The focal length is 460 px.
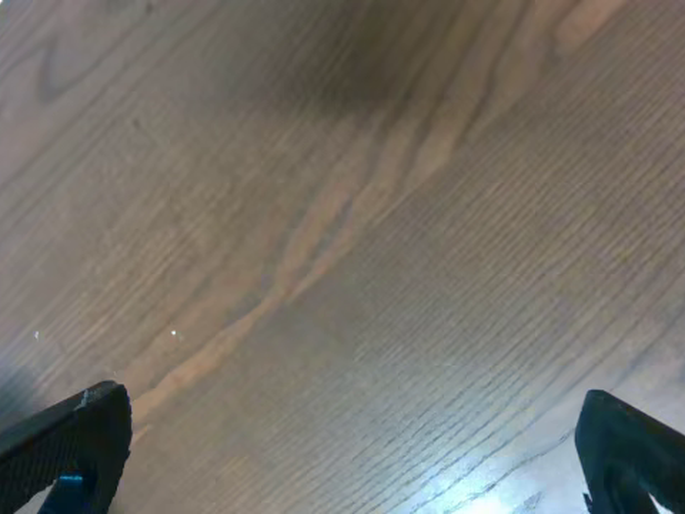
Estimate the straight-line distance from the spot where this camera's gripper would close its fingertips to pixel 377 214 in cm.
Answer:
20.8

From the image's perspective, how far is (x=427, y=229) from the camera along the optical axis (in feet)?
0.932

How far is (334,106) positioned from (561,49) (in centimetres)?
13.9

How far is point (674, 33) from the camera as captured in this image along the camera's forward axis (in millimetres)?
249

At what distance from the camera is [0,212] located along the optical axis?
37.7cm

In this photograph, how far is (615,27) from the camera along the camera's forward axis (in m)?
0.257

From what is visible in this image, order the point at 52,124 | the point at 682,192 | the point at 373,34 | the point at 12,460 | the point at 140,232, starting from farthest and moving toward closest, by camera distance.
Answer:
the point at 52,124 > the point at 140,232 > the point at 373,34 > the point at 682,192 > the point at 12,460

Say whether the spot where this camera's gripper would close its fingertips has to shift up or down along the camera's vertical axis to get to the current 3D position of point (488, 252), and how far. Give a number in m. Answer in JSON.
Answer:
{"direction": "up", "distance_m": 0.037}

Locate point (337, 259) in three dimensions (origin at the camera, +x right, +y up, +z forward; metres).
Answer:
(-0.003, -0.001, 0.300)

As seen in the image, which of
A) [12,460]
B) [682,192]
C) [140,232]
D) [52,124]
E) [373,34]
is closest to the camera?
[12,460]

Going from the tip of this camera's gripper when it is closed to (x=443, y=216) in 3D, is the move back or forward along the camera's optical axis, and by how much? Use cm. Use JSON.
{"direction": "forward", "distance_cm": 18.7}

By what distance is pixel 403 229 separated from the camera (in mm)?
288

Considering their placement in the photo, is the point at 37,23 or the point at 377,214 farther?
the point at 37,23

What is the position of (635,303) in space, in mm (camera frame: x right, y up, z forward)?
(163, -26, 253)

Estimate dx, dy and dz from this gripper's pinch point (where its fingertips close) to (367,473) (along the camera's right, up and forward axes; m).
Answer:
(0.015, -0.102, 0.198)

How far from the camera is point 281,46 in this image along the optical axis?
0.312 m

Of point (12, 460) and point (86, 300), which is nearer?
point (12, 460)

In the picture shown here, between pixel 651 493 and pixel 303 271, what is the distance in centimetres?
24.8

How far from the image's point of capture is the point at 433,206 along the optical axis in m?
0.283

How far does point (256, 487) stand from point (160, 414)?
0.087 metres

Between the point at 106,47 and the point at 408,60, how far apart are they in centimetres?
23.3

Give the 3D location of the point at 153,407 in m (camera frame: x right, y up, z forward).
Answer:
(-0.137, -0.109, 0.336)

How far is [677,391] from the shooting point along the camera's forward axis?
0.247m

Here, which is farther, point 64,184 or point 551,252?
point 64,184

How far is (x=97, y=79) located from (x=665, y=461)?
15.97 inches

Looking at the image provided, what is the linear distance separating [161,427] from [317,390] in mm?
123

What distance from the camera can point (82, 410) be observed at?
85mm
